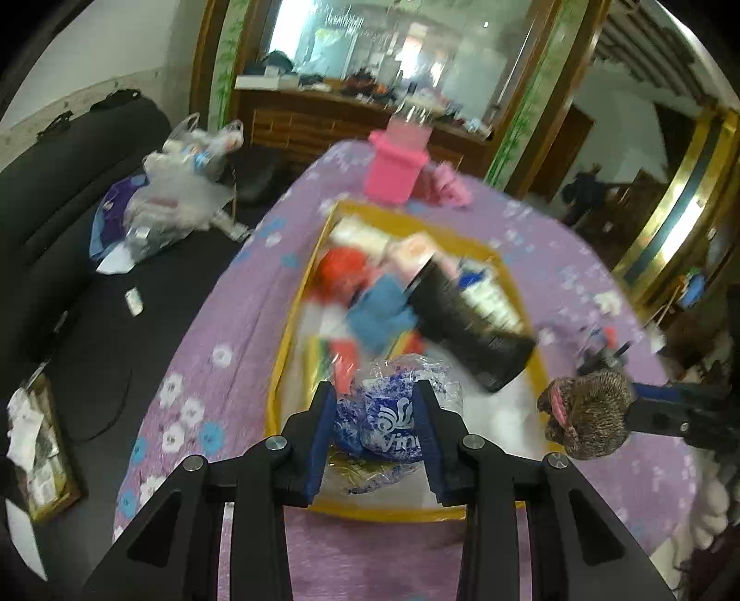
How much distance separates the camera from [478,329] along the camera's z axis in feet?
0.762

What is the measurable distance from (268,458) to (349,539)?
0.380 ft

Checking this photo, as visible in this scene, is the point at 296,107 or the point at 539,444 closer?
the point at 539,444

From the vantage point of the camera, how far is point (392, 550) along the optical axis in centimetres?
13.5

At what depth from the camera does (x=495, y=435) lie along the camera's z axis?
21.3cm

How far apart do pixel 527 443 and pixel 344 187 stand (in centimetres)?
43.5

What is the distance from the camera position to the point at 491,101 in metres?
0.973

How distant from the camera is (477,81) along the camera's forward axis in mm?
920

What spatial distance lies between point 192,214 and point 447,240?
72.9 centimetres

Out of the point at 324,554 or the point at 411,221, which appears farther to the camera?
the point at 411,221

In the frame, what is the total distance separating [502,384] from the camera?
225 millimetres

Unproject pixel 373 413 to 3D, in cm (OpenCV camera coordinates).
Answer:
(0.0, 4.1, 11.8)

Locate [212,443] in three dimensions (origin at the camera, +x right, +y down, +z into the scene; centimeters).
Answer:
(-10.4, 8.1, 15.1)

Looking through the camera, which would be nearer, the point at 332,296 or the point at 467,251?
the point at 332,296

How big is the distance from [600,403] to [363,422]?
0.147m

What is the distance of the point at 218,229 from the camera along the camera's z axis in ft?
2.521

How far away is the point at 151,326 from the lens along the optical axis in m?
0.505
